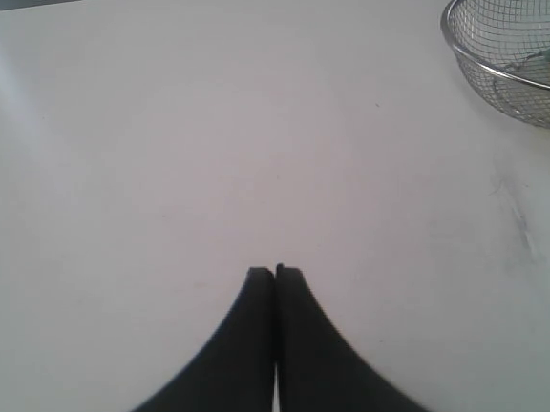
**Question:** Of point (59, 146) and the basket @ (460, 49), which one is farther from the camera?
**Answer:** point (59, 146)

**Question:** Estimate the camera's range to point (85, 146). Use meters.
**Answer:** 0.391

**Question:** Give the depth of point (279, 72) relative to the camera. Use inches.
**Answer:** 18.0

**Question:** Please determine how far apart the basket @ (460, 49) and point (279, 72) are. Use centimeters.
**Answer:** 17.9

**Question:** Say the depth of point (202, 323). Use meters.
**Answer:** 0.261

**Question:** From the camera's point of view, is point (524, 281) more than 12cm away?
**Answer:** yep

